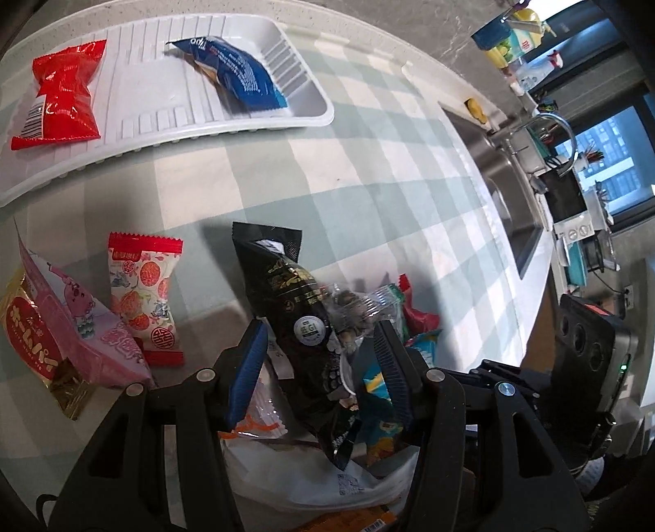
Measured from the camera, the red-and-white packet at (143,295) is 4.4in away.
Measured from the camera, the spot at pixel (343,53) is 11.3in away.
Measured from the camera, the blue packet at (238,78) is 6.5in away.
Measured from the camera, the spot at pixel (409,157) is 10.8in away.
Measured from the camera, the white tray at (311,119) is 6.8in away.
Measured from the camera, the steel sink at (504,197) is 33.7in away.
